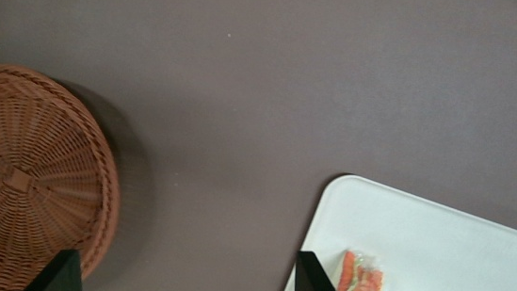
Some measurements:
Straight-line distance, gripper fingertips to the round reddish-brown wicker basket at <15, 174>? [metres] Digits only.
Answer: 0.402
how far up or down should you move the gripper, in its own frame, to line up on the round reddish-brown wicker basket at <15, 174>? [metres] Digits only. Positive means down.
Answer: 0.048
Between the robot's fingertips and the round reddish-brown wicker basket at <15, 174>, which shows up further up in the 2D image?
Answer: the round reddish-brown wicker basket at <15, 174>
